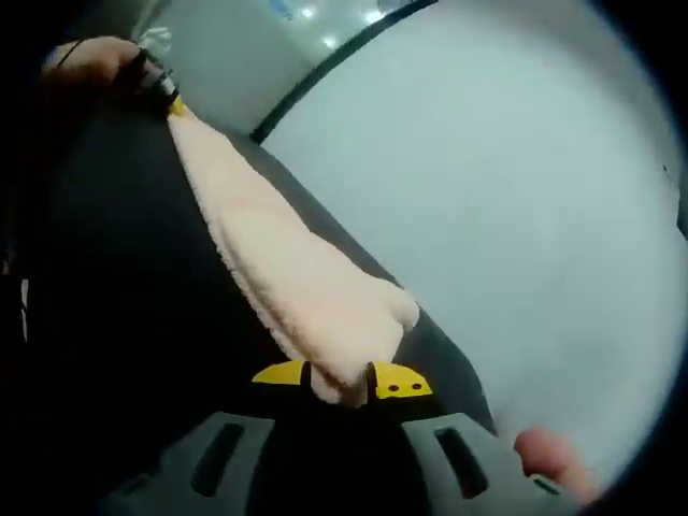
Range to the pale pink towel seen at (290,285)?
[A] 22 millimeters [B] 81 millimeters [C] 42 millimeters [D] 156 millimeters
D
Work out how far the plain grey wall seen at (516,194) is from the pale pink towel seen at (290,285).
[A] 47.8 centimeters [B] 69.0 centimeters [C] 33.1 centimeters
B
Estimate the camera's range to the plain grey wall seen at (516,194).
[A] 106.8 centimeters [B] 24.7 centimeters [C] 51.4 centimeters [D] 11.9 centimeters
C
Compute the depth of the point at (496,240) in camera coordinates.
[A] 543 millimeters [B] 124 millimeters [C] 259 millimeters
A
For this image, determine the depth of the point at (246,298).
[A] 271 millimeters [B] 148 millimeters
B
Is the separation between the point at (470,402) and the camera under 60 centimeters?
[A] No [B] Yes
B
